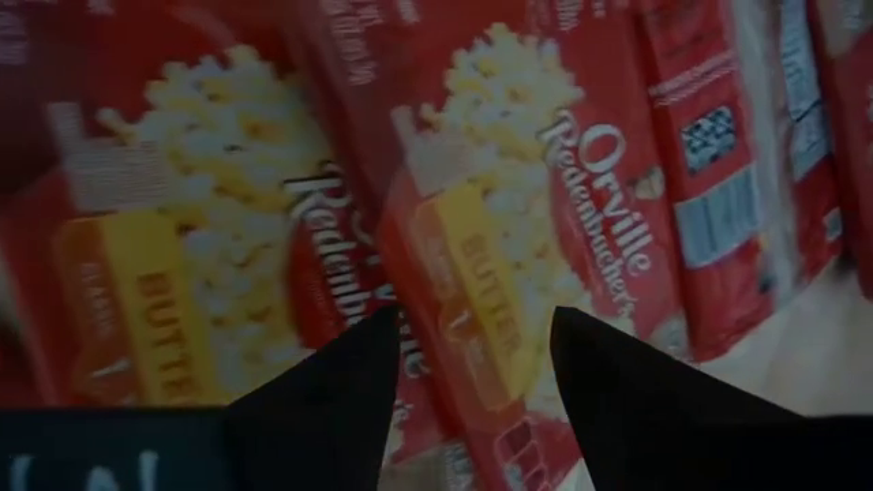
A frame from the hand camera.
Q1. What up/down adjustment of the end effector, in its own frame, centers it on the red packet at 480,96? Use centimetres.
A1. 5.4 cm up

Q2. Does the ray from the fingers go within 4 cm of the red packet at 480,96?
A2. no

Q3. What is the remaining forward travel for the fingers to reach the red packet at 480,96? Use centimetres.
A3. 2.6 cm

